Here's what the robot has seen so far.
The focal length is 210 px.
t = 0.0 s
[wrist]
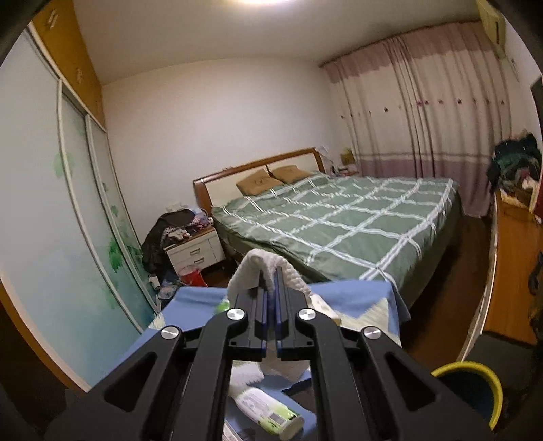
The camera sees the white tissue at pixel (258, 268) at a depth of 0.11 m.
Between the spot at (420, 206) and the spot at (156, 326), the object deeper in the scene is the spot at (420, 206).
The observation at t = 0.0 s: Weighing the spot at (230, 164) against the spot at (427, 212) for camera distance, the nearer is the spot at (427, 212).
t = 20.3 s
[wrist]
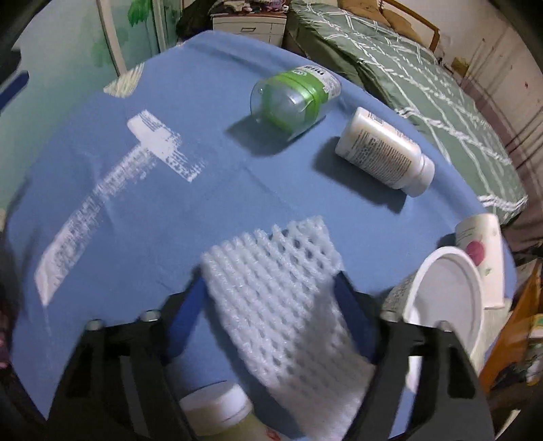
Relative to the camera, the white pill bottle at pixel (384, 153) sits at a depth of 0.13 m.
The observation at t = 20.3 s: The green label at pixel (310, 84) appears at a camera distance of 0.14 m.
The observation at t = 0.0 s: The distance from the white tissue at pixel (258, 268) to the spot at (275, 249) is 1.16 m.
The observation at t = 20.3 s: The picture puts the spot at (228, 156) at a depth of 0.15 m.
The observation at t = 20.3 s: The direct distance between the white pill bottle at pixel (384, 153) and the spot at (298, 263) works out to 0.10 m.
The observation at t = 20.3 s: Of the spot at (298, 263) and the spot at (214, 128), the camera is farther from the spot at (214, 128).
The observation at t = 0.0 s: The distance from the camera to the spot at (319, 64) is 2.86 m.
